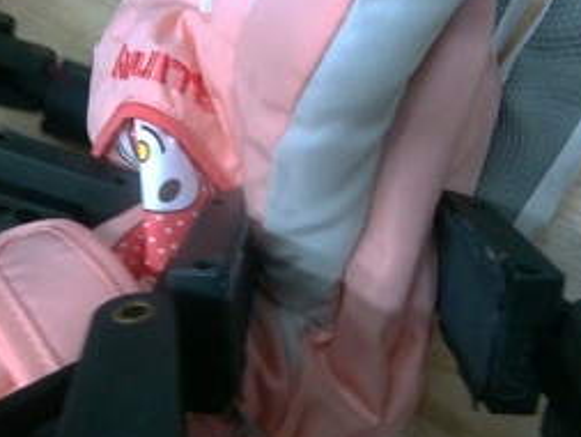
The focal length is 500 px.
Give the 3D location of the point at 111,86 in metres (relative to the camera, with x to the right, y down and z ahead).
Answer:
(-0.036, -0.027, 0.101)

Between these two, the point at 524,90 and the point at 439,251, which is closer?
the point at 439,251

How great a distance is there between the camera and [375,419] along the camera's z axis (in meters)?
0.088

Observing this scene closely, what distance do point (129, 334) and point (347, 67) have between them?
46mm

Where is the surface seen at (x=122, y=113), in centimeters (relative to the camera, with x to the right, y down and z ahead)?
(-3.3, -2.0, 9.7)

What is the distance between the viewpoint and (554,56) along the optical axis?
0.114 meters

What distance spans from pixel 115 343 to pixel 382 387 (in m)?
0.047

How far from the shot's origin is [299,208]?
3.19 inches

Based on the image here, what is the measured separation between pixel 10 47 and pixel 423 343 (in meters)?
0.139

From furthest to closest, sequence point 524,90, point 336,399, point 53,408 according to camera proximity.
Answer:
point 524,90
point 336,399
point 53,408

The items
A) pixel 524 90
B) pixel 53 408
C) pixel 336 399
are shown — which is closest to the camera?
pixel 53 408

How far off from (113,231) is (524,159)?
0.084 metres

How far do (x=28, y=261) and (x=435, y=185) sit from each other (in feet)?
0.231

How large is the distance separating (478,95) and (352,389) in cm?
5.6

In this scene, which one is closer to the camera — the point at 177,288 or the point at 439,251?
the point at 177,288

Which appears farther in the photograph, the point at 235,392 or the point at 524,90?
the point at 524,90

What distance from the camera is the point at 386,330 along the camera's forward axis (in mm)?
85

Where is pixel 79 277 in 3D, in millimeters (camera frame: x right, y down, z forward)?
(-36, 10, 86)

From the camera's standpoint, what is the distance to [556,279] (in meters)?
0.070

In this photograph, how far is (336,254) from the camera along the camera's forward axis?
84mm

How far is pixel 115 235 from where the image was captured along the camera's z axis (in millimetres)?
94

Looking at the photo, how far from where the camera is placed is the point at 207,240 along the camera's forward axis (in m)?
0.079

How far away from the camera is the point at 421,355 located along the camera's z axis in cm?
9.2
